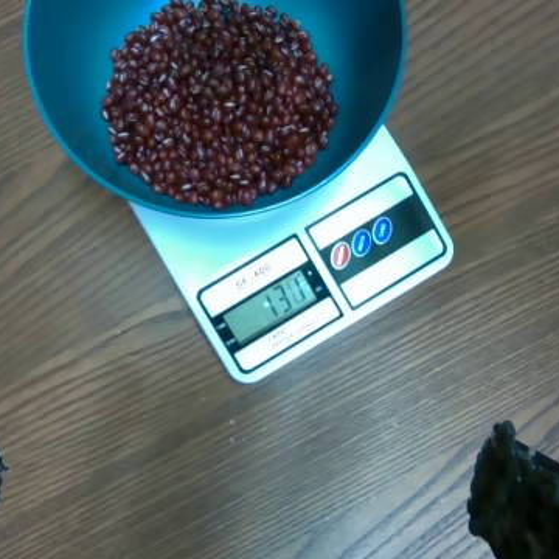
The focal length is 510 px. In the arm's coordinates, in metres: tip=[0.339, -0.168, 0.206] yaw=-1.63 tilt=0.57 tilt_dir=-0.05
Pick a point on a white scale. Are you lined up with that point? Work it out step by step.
White scale: pixel (289, 270)
Going straight down, the gripper lands at: (242, 379)
Gap right in the picture: about 0.026 m
Gap up in the picture: about 0.063 m
Picture right, in the arm's axes = (cos(yaw), sin(yaw)) = (cos(-1.63), sin(-1.63)) = (-0.059, -0.998)
Picture up, in the arm's axes = (-sin(yaw), cos(yaw)) = (0.998, -0.059)
Move = gap right * picture right + gap up * picture up = 0.026 * (-0.059, -0.998) + 0.063 * (0.998, -0.059) = (0.061, -0.030) m
Target = tip + move = (0.339, -0.168) + (0.061, -0.030) = (0.400, -0.198) m
Length of the move = sqrt(0.061^2 + (-0.030)^2) = 0.068 m
Lined up (within 0.02 m)? 0.068 >= 0.02, so no
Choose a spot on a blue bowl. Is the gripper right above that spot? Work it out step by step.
Blue bowl: pixel (75, 28)
Going straight down, the gripper lands at: (242, 379)
Gap right in the picture: about -0.084 m
Gap up in the picture: about 0.173 m
Picture right, in the arm's axes = (cos(yaw), sin(yaw)) = (cos(-1.63), sin(-1.63)) = (-0.059, -0.998)
Picture up, in the arm's axes = (-sin(yaw), cos(yaw)) = (0.998, -0.059)
Move = gap right * picture right + gap up * picture up = -0.084 * (-0.059, -0.998) + 0.173 * (0.998, -0.059) = (0.178, 0.074) m
Target = tip + move = (0.339, -0.168) + (0.178, 0.074) = (0.517, -0.094) m
Length of the move = sqrt(0.178^2 + 0.074^2) = 0.193 m
Lined up (within 0.02 m)? 0.193 >= 0.02, so no
